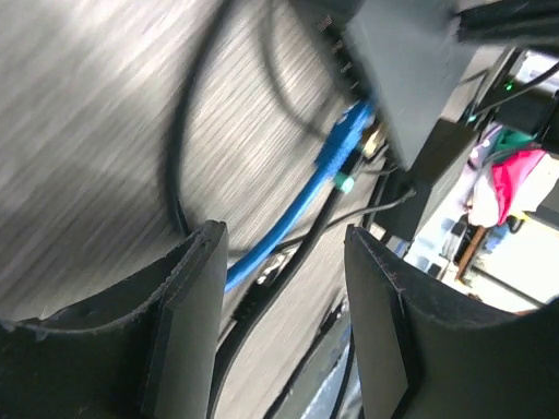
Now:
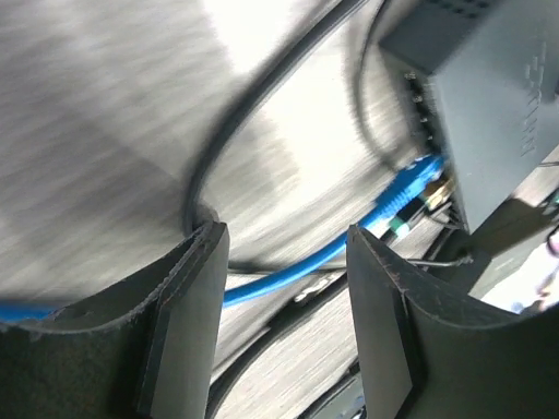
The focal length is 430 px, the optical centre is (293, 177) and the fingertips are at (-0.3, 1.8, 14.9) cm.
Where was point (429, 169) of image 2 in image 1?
[361, 116]
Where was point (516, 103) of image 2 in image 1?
[430, 32]
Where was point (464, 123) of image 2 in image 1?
[388, 62]
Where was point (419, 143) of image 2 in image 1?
[345, 92]
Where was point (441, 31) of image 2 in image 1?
out of view
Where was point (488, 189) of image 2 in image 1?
[417, 122]
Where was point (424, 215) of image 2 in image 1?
[365, 164]
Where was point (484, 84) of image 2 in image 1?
[399, 18]
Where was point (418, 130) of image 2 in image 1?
[341, 79]
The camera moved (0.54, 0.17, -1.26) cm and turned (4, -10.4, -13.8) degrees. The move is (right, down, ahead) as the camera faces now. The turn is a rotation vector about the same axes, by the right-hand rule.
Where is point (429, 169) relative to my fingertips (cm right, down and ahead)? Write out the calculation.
Match in image 1: (361, 116)
Lens distortion: small
With the camera's turn undone = (361, 116) rotated by (-4, 10.4, 13.8) degrees = (453, 172)
Shift in x = 453 - 429 = 24 px
Pixels from centre = 453 - 293 = 160 px
Depth = (focal length * move right - pixels from centre * move ahead) / shift = (430 * 0.54 - 160 * (-1.26)) / 24 = (232.2 - (-201.6)) / 24 = 433.8 / 24 = 18.1 cm
Right of the camera = (x - centre x) * depth / focal length = (429 - 293) * 18.1 / 430 = 5.7 cm
Down from the camera = (y - centre y) * depth / focal length = (169 - 177) * 18.1 / 430 = -0.3 cm
From the fingertips = (right, down, depth) - fingertips = (5.7, -0.3, 18.1) - (-0.3, 1.8, 14.9) = (6.0, -2.1, 3.2) cm
Would closing now pinch that exact spot? no
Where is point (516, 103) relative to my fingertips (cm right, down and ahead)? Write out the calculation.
Match in image 1: (430, 32)
Lens distortion: small
With the camera's turn undone = (430, 32) rotated by (-4, 10.4, 13.8) degrees = (548, 102)
Shift in x = 548 - 516 = 32 px
Pixels from centre = 548 - 293 = 255 px
Depth = (focal length * move right - pixels from centre * move ahead) / shift = (430 * 0.54 - 255 * (-1.26)) / 32 = (232.2 - (-321.3)) / 32 = 553.5 / 32 = 17.3 cm
Right of the camera = (x - centre x) * depth / focal length = (516 - 293) * 17.3 / 430 = 9.0 cm
Down from the camera = (y - centre y) * depth / focal length = (103 - 177) * 17.3 / 430 = -3.0 cm
From the fingertips = (right, down, depth) - fingertips = (9.0, -3.0, 17.3) - (-0.3, 1.8, 14.9) = (9.3, -4.8, 2.4) cm
Would closing now pinch that exact spot? no
